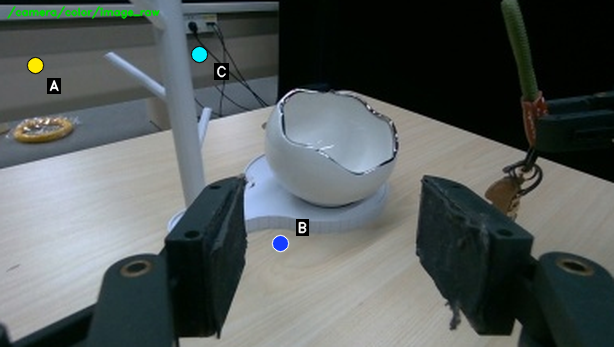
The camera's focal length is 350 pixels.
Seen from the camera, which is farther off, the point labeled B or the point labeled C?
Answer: The point labeled C
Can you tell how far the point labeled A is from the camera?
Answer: Approximately 127.6 cm
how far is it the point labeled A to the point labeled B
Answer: Approximately 144.3 cm
